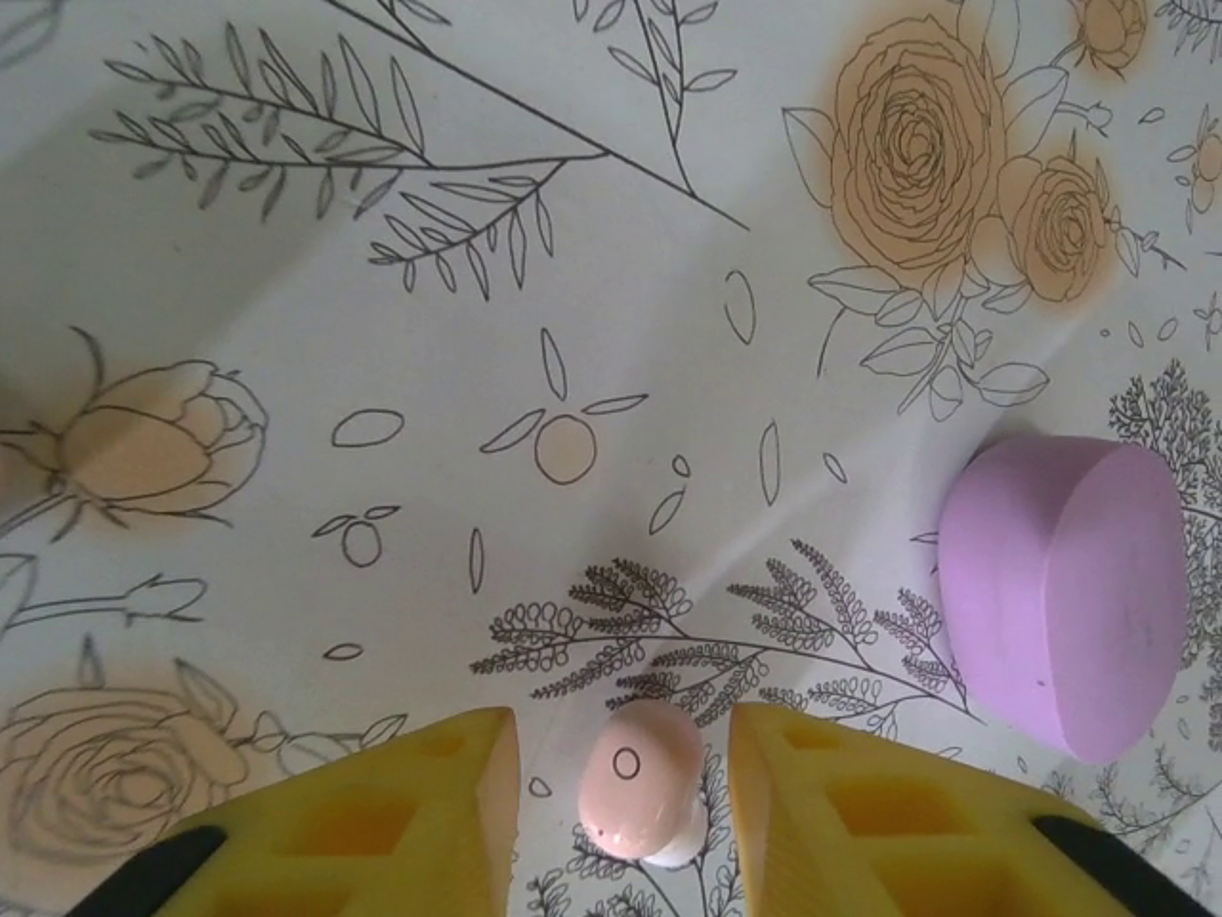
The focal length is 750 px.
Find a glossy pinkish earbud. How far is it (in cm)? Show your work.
Location: (638, 803)
Endpoints: (643, 700), (643, 858)
Size in pixels = 858 - 700 = 158 px
Physical size: about 2.1 cm
Distance from the camera = focal length * physical size / size in pixels = 750 * 2.1 / 158 = 10.0 cm
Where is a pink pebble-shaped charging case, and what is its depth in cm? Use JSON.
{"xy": [1062, 564], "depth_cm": 11.5}
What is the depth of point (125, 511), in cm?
7.8
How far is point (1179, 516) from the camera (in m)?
0.129
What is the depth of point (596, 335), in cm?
10.0
